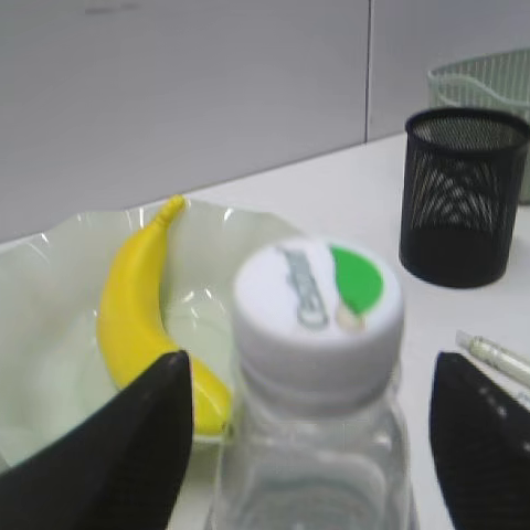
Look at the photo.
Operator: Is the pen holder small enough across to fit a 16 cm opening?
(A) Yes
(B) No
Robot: (A) Yes
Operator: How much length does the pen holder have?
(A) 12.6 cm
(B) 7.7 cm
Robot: (A) 12.6 cm
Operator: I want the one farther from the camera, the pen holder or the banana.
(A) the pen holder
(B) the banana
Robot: (A) the pen holder
